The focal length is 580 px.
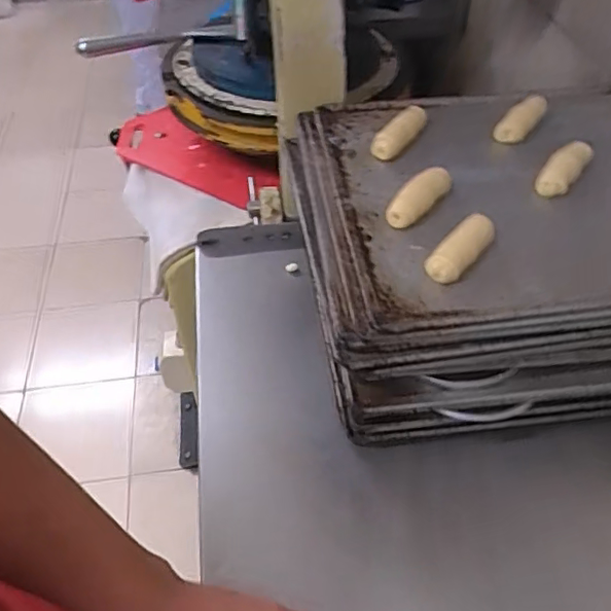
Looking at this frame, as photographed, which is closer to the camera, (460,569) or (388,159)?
(460,569)

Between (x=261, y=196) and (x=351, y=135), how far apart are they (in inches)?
8.18

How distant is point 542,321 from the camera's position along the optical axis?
0.472 meters

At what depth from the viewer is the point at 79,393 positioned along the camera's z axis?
1.670m

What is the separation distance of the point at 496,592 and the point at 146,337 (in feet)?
4.727

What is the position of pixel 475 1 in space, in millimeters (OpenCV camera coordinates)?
(375, -670, 1275)

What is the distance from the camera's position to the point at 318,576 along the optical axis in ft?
1.636

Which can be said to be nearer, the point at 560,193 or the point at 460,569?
the point at 460,569

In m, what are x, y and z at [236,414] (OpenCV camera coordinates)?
(-0.072, 0.112, 0.600)

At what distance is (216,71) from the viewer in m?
0.888

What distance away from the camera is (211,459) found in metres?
0.564

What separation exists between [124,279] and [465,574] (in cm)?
159.3

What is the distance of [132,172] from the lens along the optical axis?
109.1 centimetres

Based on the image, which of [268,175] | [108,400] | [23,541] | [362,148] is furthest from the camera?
[108,400]

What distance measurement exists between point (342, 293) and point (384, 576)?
247 mm

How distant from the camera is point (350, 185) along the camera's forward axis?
580 mm

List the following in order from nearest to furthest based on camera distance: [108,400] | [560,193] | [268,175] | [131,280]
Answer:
1. [560,193]
2. [268,175]
3. [108,400]
4. [131,280]

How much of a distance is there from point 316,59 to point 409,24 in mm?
778

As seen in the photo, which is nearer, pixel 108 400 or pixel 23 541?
pixel 23 541

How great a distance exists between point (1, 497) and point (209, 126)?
645 millimetres

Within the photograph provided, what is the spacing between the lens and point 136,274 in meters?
1.886

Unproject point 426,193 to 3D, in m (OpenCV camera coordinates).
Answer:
(0.117, -0.108, 0.560)

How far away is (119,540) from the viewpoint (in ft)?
1.250
